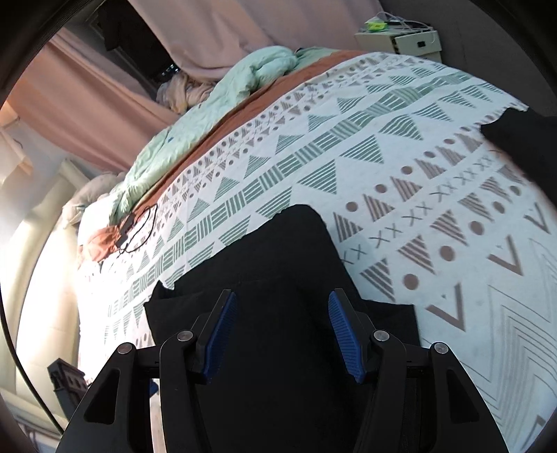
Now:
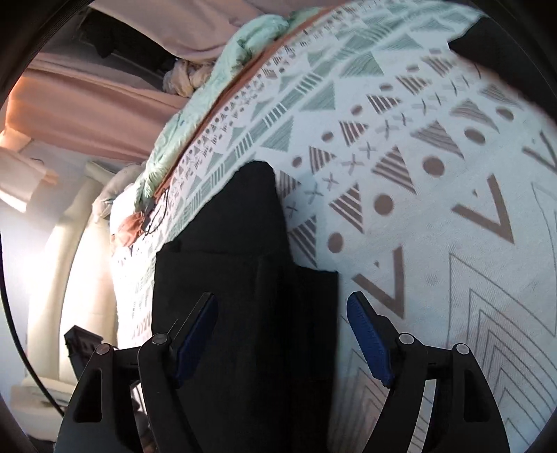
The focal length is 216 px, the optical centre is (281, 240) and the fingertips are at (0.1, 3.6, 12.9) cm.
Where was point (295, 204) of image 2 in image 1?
[360, 247]
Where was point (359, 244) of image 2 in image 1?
[431, 282]
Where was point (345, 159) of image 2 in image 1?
[405, 213]
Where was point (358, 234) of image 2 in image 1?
[430, 275]
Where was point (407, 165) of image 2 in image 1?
[458, 225]
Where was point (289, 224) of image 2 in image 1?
[358, 266]
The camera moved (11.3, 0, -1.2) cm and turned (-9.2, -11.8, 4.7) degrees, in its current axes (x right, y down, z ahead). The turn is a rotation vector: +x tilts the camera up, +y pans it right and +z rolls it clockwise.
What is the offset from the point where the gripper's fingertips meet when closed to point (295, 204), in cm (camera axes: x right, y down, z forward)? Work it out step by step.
In image 1: (360, 247)
Lens distortion: small
Without the rotation = (360, 247) rotated by (9.2, 11.8, -4.7) degrees = (416, 202)
Disparity in x = 416 - 295 = 121 px
Pixels from centre = 416 - 281 = 135 px
Depth = (focal length × move right - pixels from centre × move ahead) / disparity = (216 × 11.3 - 135 × (-1.2)) / 121 = (2440.8 - (-162)) / 121 = 2602.8 / 121 = 21.5 cm
Right of the camera = (x - centre x) × depth / focal length = (295 - 281) × 21.5 / 216 = 1.4 cm
Down from the camera = (y - centre y) × depth / focal length = (204 - 240) × 21.5 / 216 = -3.6 cm
Offset = (right, down, depth) - fingertips = (1.4, -3.6, 21.5) - (0.1, 3.6, 12.9) = (1.3, -7.2, 8.6) cm
Between the fingers? no
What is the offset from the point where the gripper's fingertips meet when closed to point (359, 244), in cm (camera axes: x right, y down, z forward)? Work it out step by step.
In image 1: (431, 282)
Lens distortion: too large to triangulate
Depth by eye ≈ 14.2 cm
Right of the camera ≈ 5.4 cm
Down from the camera ≈ 0.3 cm
Offset = (right, down, depth) - fingertips = (5.4, 0.3, 14.2) - (0.1, 3.6, 12.9) = (5.3, -3.3, 1.3) cm
Between the fingers? no
